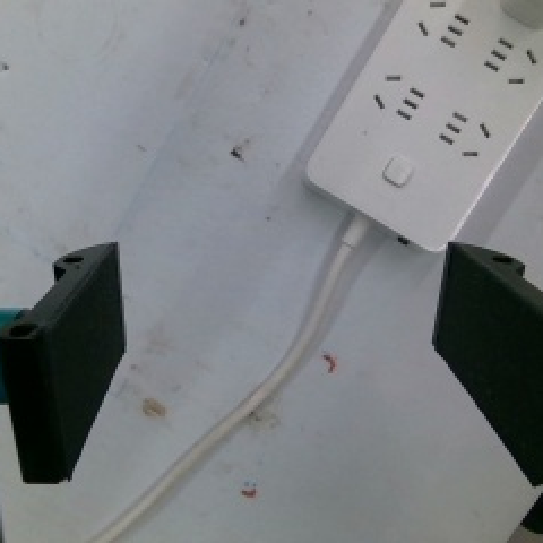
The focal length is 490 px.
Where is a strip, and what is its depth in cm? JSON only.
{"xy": [446, 116], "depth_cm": 24.9}
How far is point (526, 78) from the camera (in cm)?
24.4
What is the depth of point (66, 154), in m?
0.301
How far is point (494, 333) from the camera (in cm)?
9.3
